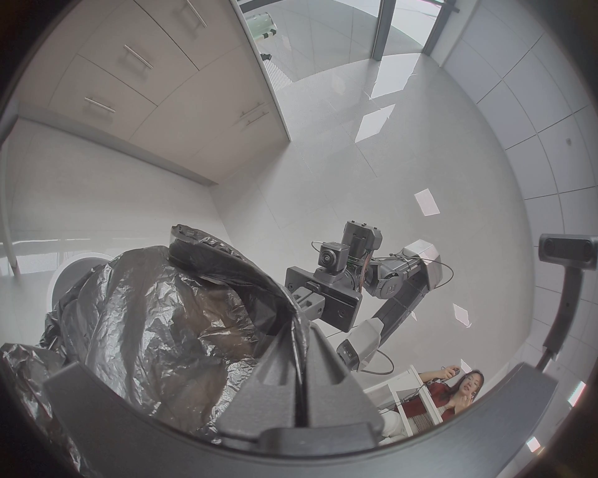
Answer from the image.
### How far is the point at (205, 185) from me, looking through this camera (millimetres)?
1201

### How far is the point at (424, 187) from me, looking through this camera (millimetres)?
983

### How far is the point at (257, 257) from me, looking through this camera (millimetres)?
1190

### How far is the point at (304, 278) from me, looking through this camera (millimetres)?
204

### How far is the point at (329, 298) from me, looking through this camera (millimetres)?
179

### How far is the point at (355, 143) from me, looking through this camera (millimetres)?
1056

